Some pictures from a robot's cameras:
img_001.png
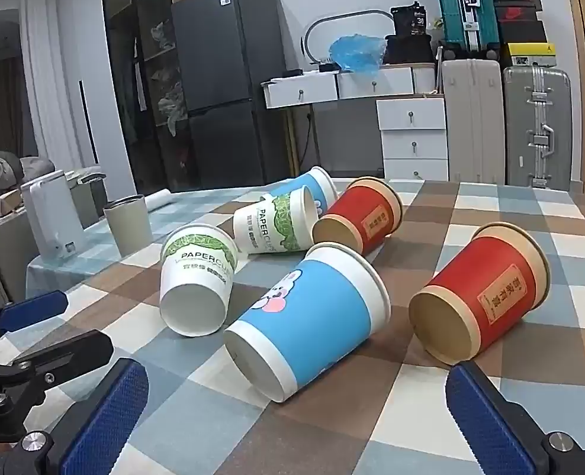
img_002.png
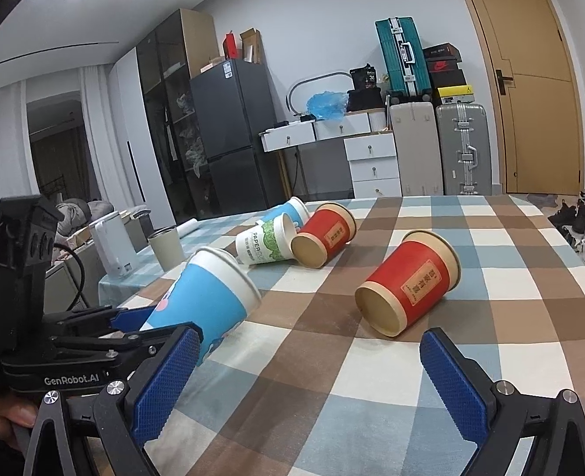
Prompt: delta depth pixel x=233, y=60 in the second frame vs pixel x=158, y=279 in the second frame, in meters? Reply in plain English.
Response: Roughly 1.3 m.

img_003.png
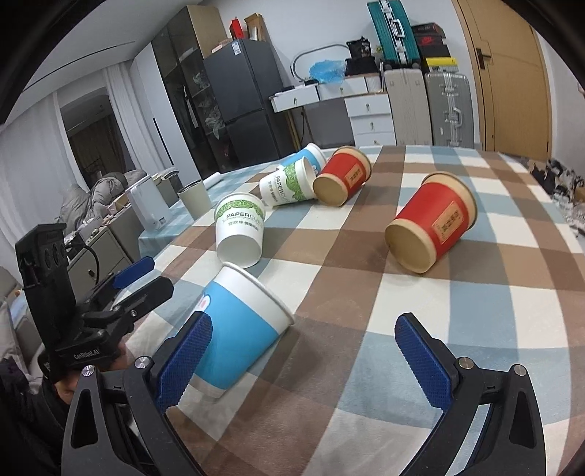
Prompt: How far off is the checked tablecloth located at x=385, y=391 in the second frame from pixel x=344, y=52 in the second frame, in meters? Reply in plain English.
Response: I get 2.4 m.

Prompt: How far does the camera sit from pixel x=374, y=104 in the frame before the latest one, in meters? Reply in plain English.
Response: Approximately 1.6 m.

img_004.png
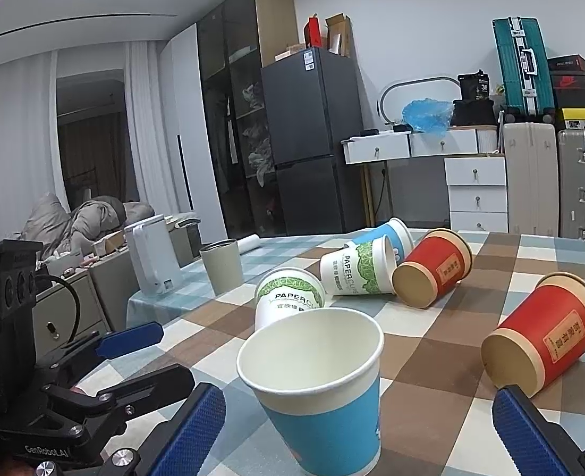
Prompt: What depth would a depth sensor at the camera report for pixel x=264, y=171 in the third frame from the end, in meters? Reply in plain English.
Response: Approximately 2.1 m.

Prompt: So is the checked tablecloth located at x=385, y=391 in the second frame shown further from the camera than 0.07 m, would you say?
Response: Yes.

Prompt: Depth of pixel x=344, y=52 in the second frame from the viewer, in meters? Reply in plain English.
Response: About 1.8 m.

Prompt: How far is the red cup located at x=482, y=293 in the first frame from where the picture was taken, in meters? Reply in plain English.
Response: I'd say 0.2 m.

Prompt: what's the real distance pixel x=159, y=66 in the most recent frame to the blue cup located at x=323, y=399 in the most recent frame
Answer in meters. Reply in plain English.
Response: I'd say 3.7 m.

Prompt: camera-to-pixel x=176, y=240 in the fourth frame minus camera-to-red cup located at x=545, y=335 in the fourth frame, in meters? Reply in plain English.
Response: Around 1.1 m deeper.

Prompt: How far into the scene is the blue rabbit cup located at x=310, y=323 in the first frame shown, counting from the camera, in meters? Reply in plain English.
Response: 0.2 m from the camera.

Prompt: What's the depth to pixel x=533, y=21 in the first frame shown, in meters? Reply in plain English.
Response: Its depth is about 1.3 m.

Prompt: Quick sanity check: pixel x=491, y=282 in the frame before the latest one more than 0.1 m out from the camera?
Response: Yes.

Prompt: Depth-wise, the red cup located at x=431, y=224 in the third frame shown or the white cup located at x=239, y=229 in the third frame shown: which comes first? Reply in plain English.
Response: The red cup is nearer.

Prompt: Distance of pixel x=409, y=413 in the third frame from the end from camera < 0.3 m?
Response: Yes.

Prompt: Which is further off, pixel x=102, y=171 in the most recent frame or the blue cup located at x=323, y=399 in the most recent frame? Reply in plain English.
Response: I'd go with pixel x=102, y=171 in the most recent frame.

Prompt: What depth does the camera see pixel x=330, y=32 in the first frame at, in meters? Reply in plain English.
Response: It's 2.0 m away.

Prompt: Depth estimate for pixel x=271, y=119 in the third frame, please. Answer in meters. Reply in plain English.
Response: Around 1.8 m.

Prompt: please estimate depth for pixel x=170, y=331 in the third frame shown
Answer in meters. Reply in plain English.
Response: Its depth is about 0.2 m.

